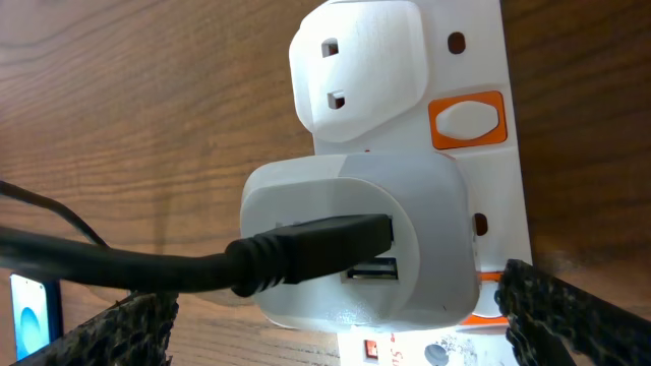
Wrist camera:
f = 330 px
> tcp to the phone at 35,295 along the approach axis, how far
0.141 metres.
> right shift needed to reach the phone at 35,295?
No.
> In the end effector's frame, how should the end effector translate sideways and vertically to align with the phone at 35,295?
Left: 0.247 metres and down: 0.134 metres.
